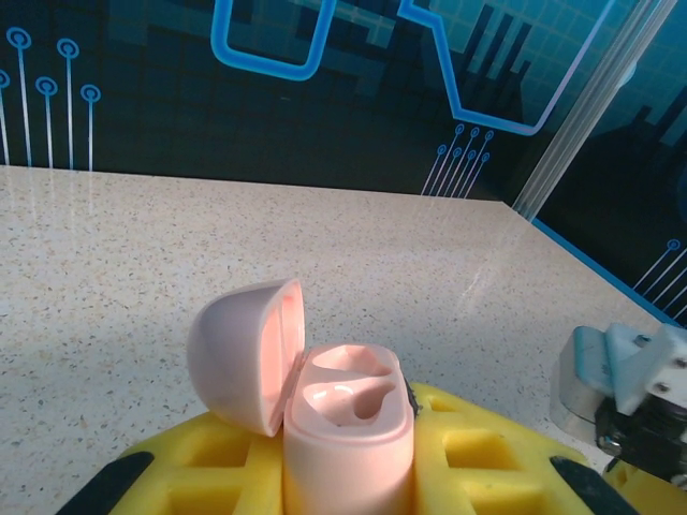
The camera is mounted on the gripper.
How far off is the open charging case located at x=346, y=430 from the surface at x=398, y=249?
(A) 49.5 centimeters
(B) 102.0 centimeters
(C) 210.2 centimeters
(D) 433.1 centimeters
A
Tell me: the surface at x=342, y=355 or the open charging case located at x=346, y=430, which is nearer the camera?
(A) the open charging case located at x=346, y=430
(B) the surface at x=342, y=355
A
depth from camera for the surface at x=487, y=40
(A) 150.5 centimeters
(B) 60.2 centimeters
(C) 95.2 centimeters
(D) 237.8 centimeters
B
